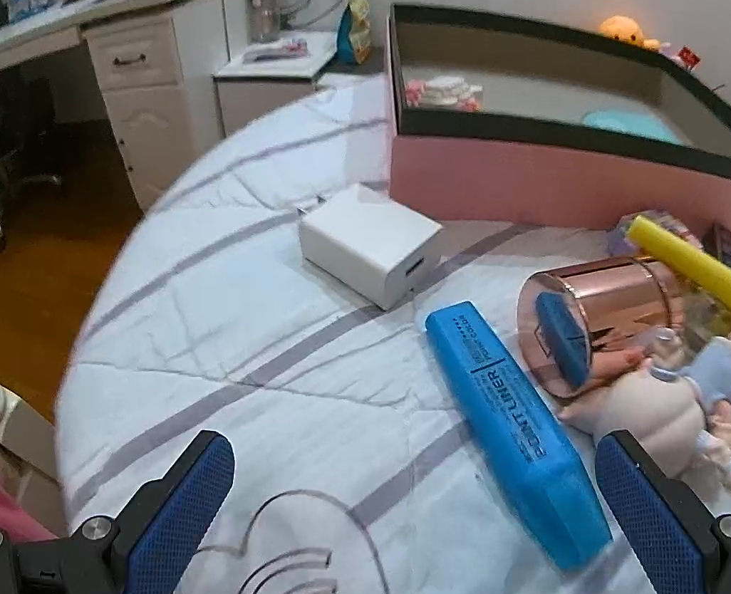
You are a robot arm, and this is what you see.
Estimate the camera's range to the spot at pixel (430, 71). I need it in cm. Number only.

34.3

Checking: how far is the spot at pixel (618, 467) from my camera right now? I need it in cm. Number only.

8.8

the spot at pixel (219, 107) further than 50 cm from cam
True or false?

true

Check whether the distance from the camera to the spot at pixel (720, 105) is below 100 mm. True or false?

false

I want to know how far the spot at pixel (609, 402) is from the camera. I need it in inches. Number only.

4.9

